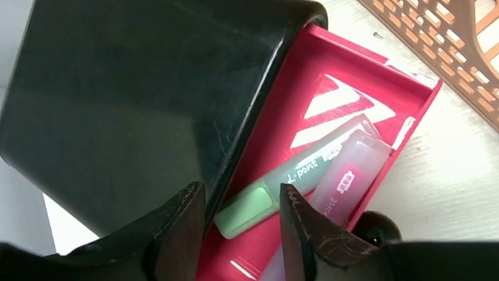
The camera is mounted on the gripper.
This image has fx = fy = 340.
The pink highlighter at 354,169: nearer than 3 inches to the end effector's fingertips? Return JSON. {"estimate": true}
